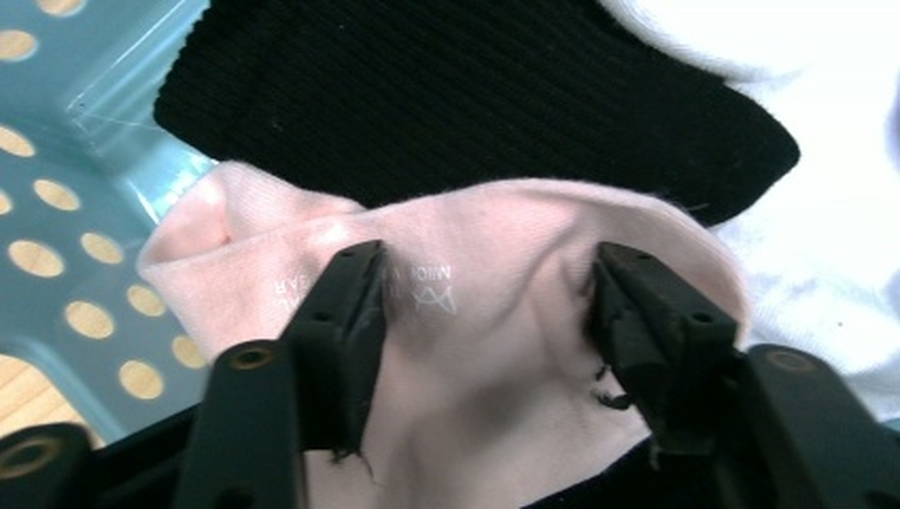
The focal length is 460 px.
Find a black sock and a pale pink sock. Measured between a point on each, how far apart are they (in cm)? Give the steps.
Black sock: pixel (468, 96), depth ≈ 10.5 cm
Pale pink sock: pixel (264, 249), depth ≈ 9.2 cm
Gap in the image plane ≈ 5.4 cm
Depth gap = 10.5 − 9.2 = 1.3 cm
Total distance = √(gap in the image plane² + depth gap²) = √(5.4² + 1.3²) = 5.6 cm
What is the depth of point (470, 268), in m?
0.094
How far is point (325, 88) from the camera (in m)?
0.109
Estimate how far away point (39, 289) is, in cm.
8.5
